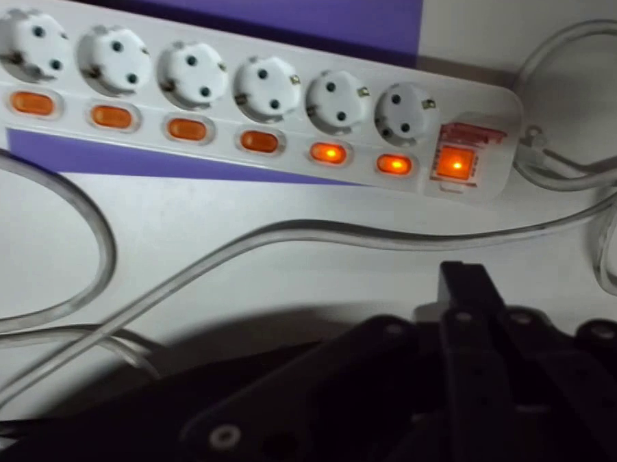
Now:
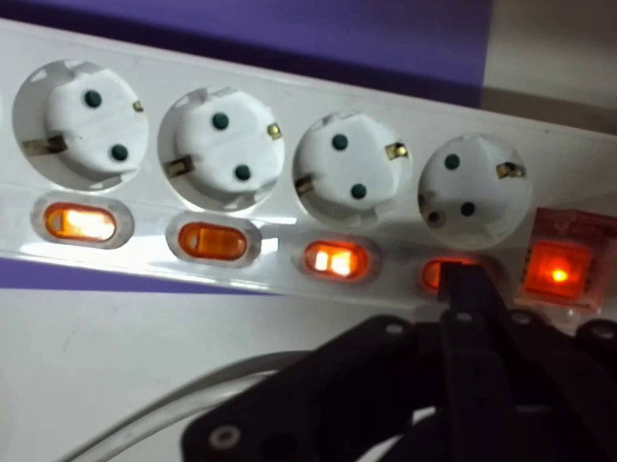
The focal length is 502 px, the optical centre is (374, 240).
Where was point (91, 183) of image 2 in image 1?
[192, 108]
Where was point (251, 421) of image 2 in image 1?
on the gripper
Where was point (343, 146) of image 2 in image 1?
[332, 89]
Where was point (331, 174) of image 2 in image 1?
[326, 105]
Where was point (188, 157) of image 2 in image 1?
[244, 94]
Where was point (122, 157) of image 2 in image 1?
[206, 94]
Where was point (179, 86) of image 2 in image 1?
[242, 54]
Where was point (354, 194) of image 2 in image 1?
[339, 117]
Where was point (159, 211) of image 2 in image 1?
[230, 124]
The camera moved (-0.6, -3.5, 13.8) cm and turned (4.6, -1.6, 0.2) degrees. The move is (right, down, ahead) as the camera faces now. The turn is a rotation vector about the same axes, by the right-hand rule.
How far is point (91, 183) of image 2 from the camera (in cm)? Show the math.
Match in image 1: (192, 108)
Lens distortion: small
With the camera's turn undone = (192, 108) rotated by (-4.6, 1.6, -0.2) degrees = (210, 152)
Shift in x = 210 − 91 = 119 px
Pixels from centre = 210 − 374 = -164 px
Depth = (focal length × move right − pixels from centre × move ahead) / shift = (502 × (-0.6) − (-164) × 13.8) / 119 = (-301.2 − (-2263.2)) / 119 = 1962 / 119 = 16.5 cm
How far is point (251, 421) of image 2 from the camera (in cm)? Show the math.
Match in image 1: it moves with the camera, so can't triangulate
Depth ≈ 8.9 cm
